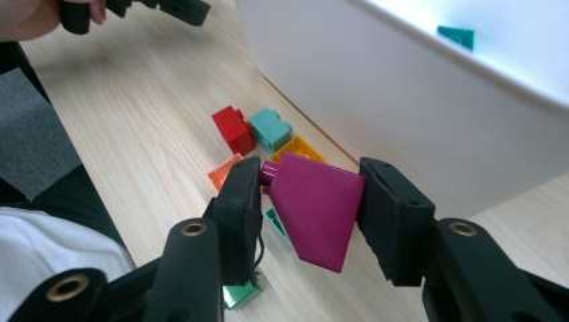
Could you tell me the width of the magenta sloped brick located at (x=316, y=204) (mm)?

Probably around 26 mm.

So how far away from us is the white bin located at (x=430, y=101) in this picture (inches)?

Looks like 5.0 in.

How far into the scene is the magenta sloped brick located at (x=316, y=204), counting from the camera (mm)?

91 mm from the camera.

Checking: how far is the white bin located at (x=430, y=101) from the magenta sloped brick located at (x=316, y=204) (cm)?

I get 7.5 cm.

